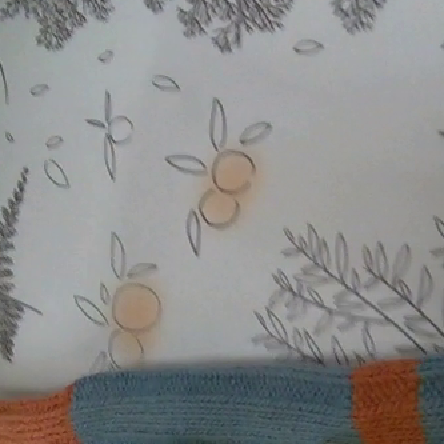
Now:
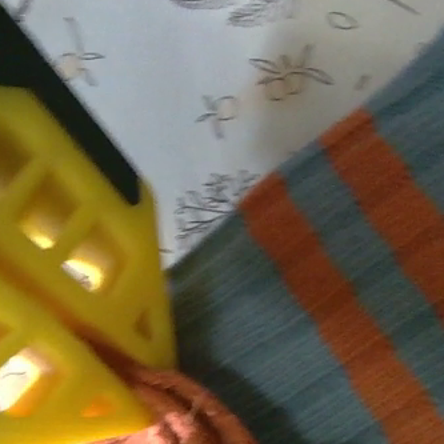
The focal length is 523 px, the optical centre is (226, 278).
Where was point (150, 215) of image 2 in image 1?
moved
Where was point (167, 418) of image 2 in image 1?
moved
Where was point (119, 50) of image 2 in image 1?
out of view
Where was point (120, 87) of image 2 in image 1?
out of view
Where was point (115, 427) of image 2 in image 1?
moved
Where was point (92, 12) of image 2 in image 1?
out of view
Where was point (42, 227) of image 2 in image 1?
out of view
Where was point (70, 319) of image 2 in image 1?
out of view
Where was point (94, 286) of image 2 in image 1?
out of view
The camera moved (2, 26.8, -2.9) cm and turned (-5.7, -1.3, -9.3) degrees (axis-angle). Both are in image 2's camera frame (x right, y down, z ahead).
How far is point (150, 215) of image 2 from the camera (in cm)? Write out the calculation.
In image 1: it moved, so can't triangulate
Depth by eye ≈ 9.3 cm
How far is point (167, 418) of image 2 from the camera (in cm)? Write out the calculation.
In image 1: it moved, so can't triangulate
Depth by eye ≈ 9.4 cm
